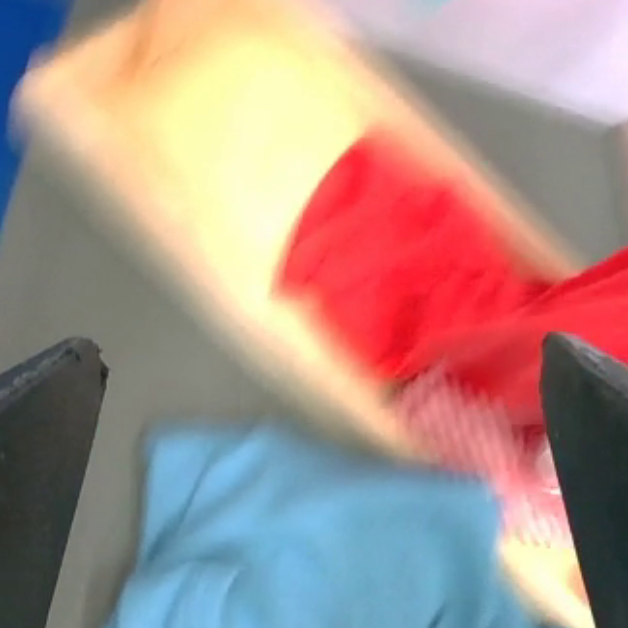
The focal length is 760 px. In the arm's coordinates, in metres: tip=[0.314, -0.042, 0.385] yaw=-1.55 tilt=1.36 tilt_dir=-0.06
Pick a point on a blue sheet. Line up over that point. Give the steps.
Blue sheet: at (313, 582)
Going straight down, the gripper lands at: (94, 546)
Error right in the image ≈ 0.130 m
Error up in the image ≈ -0.018 m
Image right, in the arm's axes = (cos(yaw), sin(yaw)) = (cos(-1.55), sin(-1.55)) = (0.021, -1.000)
Image up, in the arm's axes = (-sin(yaw), cos(yaw)) = (1.000, 0.021)
Move = error right × image right + error up × image up = 0.130 × (0.021, -1.000) + (-0.018) × (1.000, 0.021) = (-0.015, -0.130) m
New position = tip + move = (0.314, -0.042) + (-0.015, -0.130) = (0.299, -0.172) m
Length of the move = √((-0.015)² + (-0.130)²) = 0.131 m
Lined up already (within 0.02 m)? 0.131 ≥ 0.02, so no
